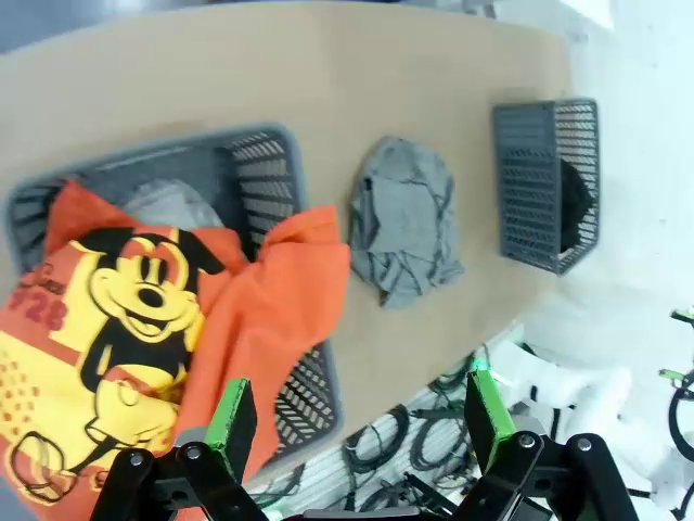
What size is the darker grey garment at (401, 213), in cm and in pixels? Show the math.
True span ~ 23.4 cm
Edge pixels: (393, 137), (411, 302)
Span in pixels = sqrt((411 - 393)**2 + (302 - 137)**2) = 166 px
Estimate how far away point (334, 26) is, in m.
0.42
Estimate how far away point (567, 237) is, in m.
0.58
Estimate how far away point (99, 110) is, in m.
0.30
